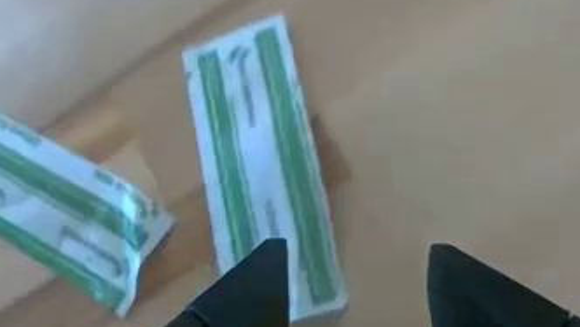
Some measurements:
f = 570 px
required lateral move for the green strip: Left
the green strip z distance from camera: 0.17 meters
